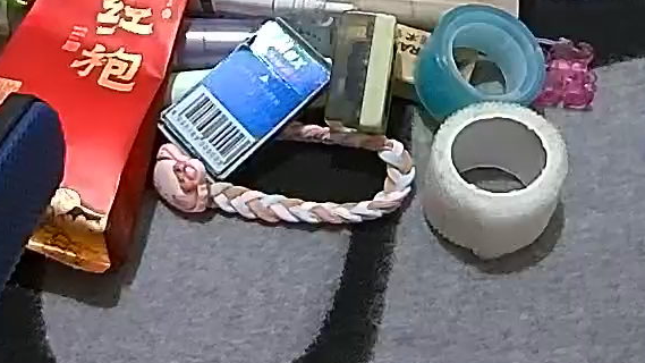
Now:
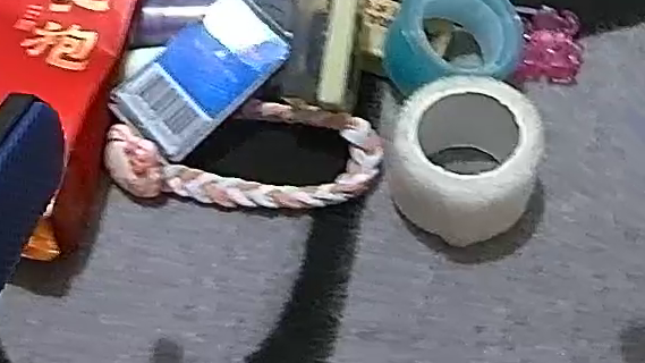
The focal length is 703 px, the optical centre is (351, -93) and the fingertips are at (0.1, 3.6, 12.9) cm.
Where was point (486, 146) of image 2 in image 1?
[511, 167]
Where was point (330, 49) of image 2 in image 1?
[370, 76]
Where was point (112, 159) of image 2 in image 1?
[160, 177]
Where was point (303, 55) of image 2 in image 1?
[343, 80]
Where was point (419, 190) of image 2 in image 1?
[454, 206]
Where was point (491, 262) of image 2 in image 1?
[515, 273]
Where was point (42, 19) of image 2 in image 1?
[88, 42]
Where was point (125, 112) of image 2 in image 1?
[173, 133]
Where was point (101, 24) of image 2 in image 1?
[146, 47]
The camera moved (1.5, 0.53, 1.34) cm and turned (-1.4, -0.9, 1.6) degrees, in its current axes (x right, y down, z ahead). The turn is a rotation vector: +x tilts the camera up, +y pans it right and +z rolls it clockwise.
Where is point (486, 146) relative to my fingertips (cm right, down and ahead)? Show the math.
Match in image 1: (511, 167)
Lens distortion: too large to triangulate
Depth by eye ≈ 18.3 cm
Right of the camera ≈ 3.7 cm
Down from the camera ≈ 6.6 cm
Offset = (right, down, depth) − fingertips = (3.7, 6.6, 18.3) − (0.1, 3.6, 12.9) = (3.6, 3.0, 5.4) cm
Is that point where the fingertips would close? no
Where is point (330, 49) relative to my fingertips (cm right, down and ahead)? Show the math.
Match in image 1: (370, 76)
Lens distortion: small
Corrected for the turn = (370, 76) rotated by (1.4, 0.9, -1.6) degrees = (385, 57)
Shift in x = 385 − 330 = 55 px
Pixels from centre = 385 − 351 = 34 px
Depth = (focal length × move right − pixels from centre × move ahead) / shift = (703 × 1.5 − 34 × 1.34) / 55 = (1054.5 − 45.56) / 55 = 1008.94 / 55 = 18.3 cm
Right of the camera = (x − centre x) × depth / focal length = (330 − 351) × 18.3 / 703 = -0.5 cm
Down from the camera = (y − centre y) × depth / focal length = (49 − (-93)) × 18.3 / 703 = 3.7 cm
Offset = (right, down, depth) − fingertips = (-0.5, 3.7, 18.3) − (0.1, 3.6, 12.9) = (-0.6, 0.1, 5.4) cm
Is that point where the fingertips would close? no
